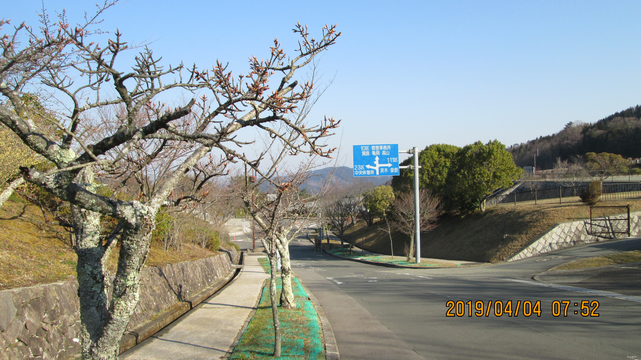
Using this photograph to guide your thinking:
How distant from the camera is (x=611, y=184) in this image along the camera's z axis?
93.7ft

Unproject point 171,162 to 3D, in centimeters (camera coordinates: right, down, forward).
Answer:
(-311, -37, 811)

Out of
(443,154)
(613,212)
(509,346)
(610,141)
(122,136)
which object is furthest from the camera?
(610,141)

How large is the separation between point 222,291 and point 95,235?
1043 centimetres

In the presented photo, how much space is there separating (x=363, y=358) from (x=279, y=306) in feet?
13.4

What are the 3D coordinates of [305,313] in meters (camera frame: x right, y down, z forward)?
(-0.37, 3.31, 9.57)

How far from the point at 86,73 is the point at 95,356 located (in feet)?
9.93

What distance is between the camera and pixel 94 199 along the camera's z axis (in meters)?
3.38

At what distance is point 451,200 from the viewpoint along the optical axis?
110 feet

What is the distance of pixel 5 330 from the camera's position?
4.87 meters

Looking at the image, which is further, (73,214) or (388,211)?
(388,211)

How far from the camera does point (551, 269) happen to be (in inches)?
612

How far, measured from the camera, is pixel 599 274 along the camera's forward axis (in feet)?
42.5

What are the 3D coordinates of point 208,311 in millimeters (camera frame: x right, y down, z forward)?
(-2872, 3378, 9938)

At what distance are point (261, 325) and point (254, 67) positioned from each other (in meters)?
6.14

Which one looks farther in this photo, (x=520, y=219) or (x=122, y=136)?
(x=520, y=219)

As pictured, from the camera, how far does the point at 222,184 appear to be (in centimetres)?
1819

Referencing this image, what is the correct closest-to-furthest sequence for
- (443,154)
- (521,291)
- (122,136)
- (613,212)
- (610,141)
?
(122,136) → (521,291) → (613,212) → (443,154) → (610,141)

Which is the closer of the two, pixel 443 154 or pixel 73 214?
pixel 73 214

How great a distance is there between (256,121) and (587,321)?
7.60 metres

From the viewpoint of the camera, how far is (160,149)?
4188mm

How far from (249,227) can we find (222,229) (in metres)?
20.1

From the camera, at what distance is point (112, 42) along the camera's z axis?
3875 millimetres
